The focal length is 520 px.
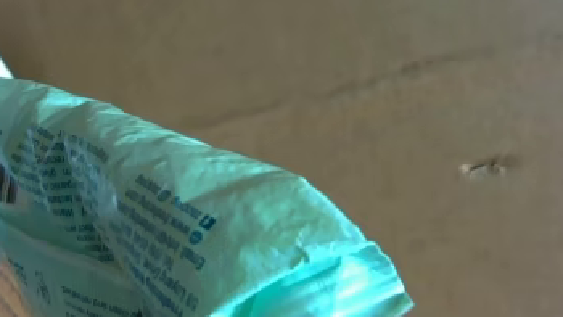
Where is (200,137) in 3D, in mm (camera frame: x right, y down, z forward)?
(-36, -9, 228)

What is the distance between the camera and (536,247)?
21.9 cm

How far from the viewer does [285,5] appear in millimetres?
196

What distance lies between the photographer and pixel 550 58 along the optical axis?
0.185 metres

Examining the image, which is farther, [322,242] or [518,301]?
[518,301]

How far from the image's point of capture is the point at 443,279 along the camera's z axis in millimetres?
234

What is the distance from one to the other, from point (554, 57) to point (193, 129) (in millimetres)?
138

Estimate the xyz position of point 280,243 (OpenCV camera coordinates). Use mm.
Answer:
(0, 11, 71)

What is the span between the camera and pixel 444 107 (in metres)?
0.200

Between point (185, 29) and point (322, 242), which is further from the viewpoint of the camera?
point (185, 29)

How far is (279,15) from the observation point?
0.651 feet

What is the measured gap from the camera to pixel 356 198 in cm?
22.5

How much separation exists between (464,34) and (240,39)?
0.081 metres

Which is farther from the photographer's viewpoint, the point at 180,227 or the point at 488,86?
the point at 488,86

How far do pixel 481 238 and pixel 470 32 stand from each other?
8.5cm

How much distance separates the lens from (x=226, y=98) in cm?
21.8

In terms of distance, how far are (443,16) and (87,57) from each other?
0.147 meters

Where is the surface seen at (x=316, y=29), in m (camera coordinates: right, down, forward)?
(0.012, -0.048, 0.197)

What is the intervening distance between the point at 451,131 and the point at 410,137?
1.4 cm

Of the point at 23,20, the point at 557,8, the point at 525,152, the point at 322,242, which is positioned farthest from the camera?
the point at 23,20

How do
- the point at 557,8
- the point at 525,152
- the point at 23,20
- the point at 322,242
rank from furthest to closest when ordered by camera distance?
the point at 23,20, the point at 525,152, the point at 557,8, the point at 322,242

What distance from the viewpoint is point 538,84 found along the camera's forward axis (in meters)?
0.190

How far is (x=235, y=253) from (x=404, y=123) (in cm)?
14.8
